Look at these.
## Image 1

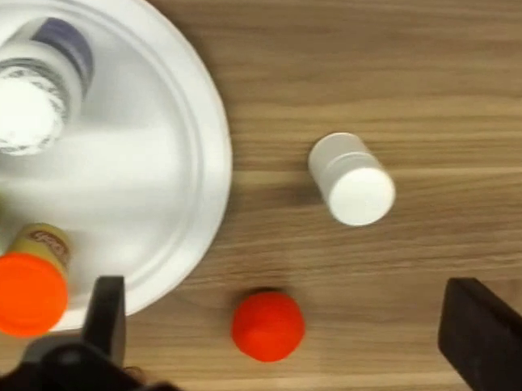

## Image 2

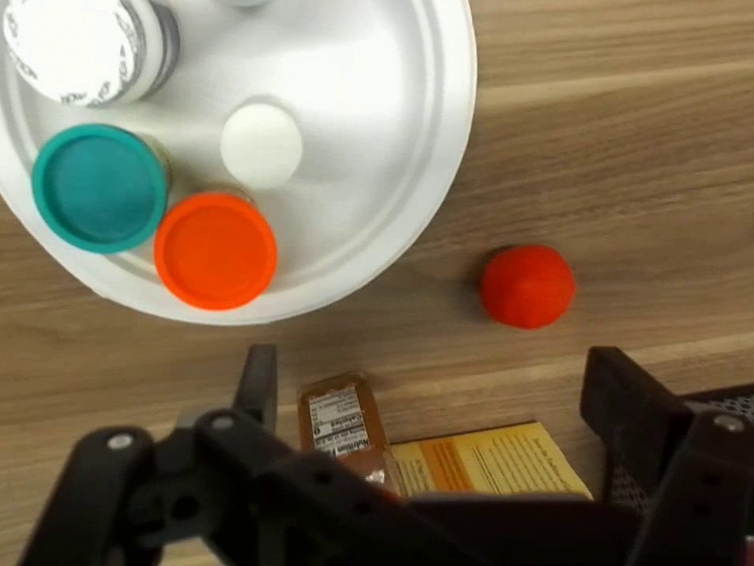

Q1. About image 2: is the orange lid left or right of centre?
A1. left

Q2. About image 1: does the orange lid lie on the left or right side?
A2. left

